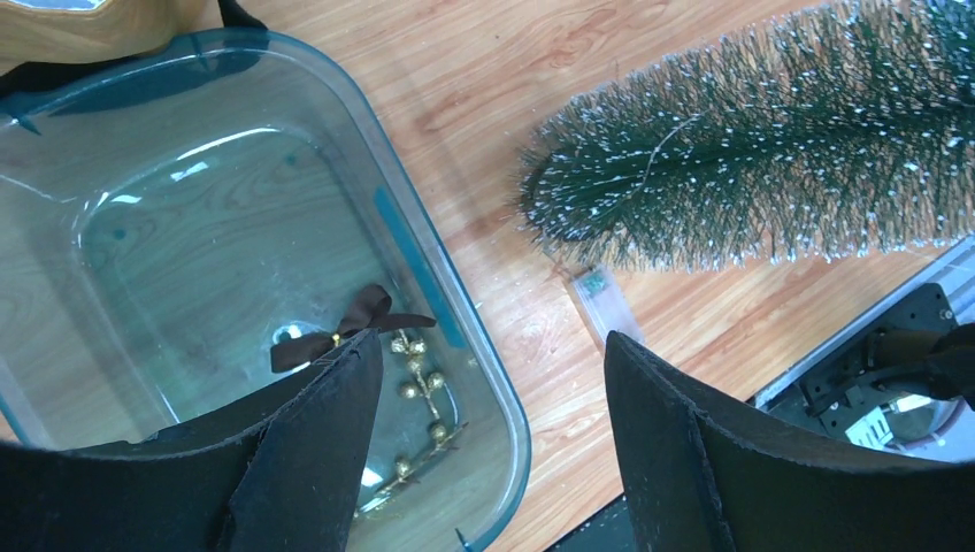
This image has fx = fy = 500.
Input: Which horizontal direction must the brown ribbon bow at (302, 350) itself travel to be centred in the picture?
Output: right
Input: To keep away from the gold ball at (435, 380), should the gripper head left or head right?
Output: right
